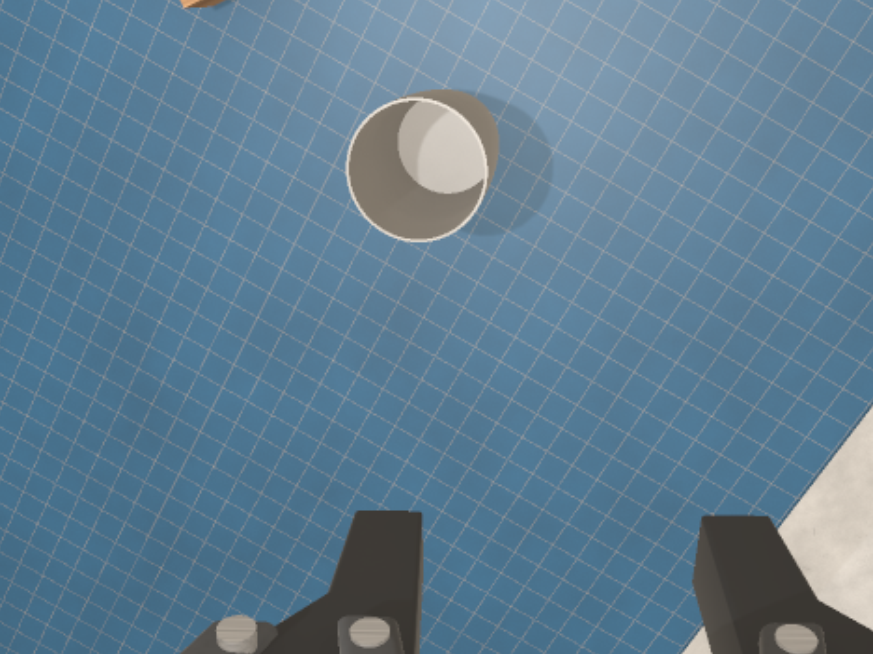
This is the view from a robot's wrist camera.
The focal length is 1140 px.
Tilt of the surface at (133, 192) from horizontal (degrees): 0
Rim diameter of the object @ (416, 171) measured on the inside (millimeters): 53
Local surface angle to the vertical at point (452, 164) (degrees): 90
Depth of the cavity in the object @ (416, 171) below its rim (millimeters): 84
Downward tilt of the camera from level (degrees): 72
